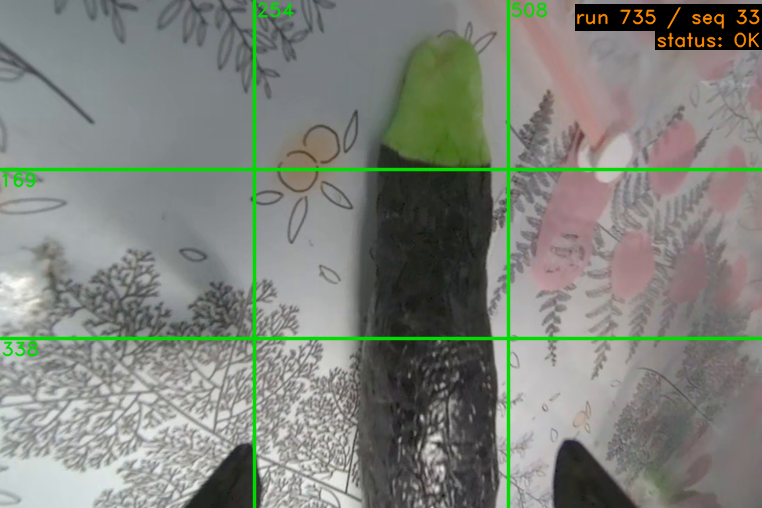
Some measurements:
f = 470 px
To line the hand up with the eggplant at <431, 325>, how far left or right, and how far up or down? In its own frame, the gripper should go toward the eggplant at <431, 325> by 7 mm right and 16 mm up.
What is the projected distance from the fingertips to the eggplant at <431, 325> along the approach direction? The along-axis distance from the fingertips to the eggplant at <431, 325> works out to 20 mm.
